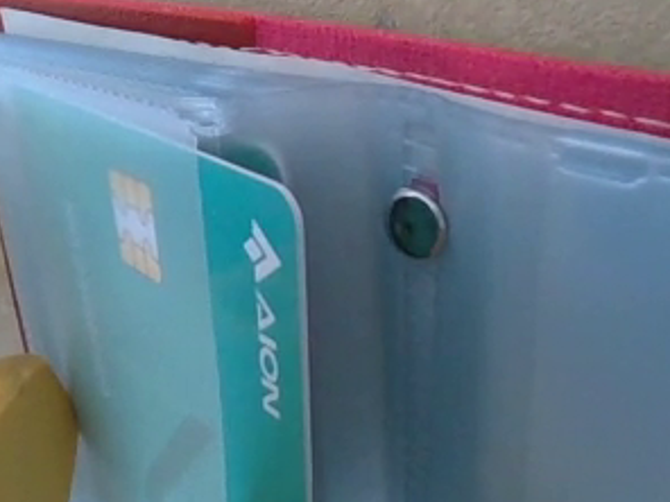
- Distance of the teal credit card at pixel [241, 365] from the lens? No need to be exact. Say it as you would aloud.
- nine centimetres
- How much more distant than pixel [603, 48] is pixel [118, 353]? No need to be exact. Say it as you would aloud.
- three centimetres
- What's the z-distance of the snap stud at pixel [415, 224] from the camera? No need to be exact. Say it as you would aloud.
- nine centimetres
- Do you think pixel [19, 444] or pixel [630, 114] is closer to the camera?
- pixel [630, 114]
- camera to pixel [254, 338] distance pls
No need to be exact. Say it as you would aloud.
- eight centimetres
- What distance separates pixel [363, 111] from the camera? No need to be exact. Say it as you would aloud.
- nine centimetres
- How much distance separates the camera from pixel [494, 428]? No need to be exact. Say it as you would aloud.
- nine centimetres
